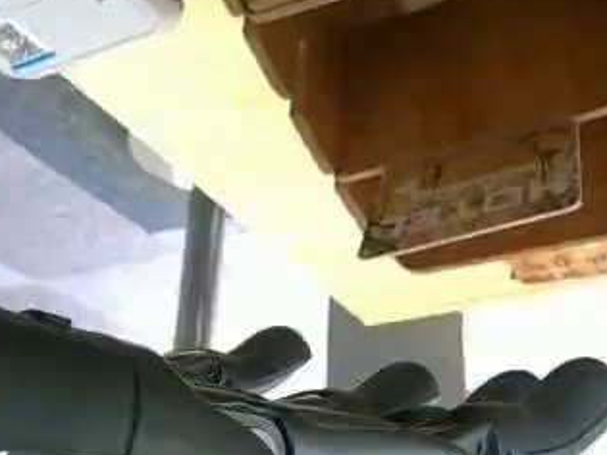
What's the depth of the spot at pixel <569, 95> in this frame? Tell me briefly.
7.9 inches or so.
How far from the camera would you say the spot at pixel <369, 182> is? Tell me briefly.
9.2 inches.
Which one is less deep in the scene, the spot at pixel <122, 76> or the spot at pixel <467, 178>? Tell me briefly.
The spot at pixel <467, 178> is the nearer one.
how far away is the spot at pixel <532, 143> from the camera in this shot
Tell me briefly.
Roughly 7.9 inches from the viewpoint.
